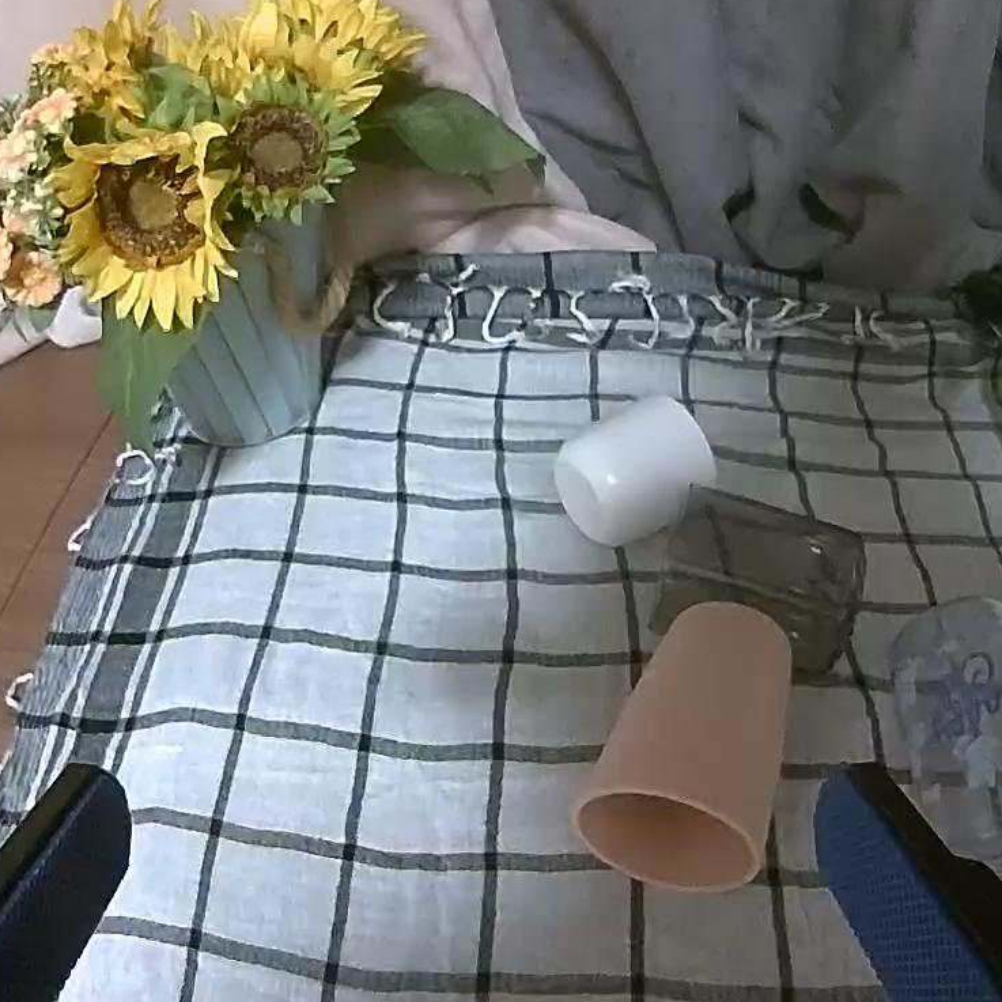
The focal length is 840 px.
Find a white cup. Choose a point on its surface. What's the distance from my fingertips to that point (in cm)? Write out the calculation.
Where the fingertips would meet: pixel (469, 750), depth ≈ 13.1 cm
White cup: pixel (631, 465), depth ≈ 40.7 cm
Forward = object depth − fingertip depth = 40.7 − 13.1 = 27.6 cm
Right of the fingertips ≈ 7.9 cm
Down from the fingertips ≈ -6.8 cm
Distance = √(forward² + right² + down²) = √(27.6² + 7.9² + (-6.8)²) = 29.5 cm
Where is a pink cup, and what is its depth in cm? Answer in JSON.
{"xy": [691, 745], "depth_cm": 28.7}
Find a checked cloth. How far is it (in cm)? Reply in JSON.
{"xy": [344, 698], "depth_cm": 38.3}
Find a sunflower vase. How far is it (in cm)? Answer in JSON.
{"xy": [245, 351], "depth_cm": 45.7}
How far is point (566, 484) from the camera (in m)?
0.437
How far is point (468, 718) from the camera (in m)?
0.375
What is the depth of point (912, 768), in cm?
31.2
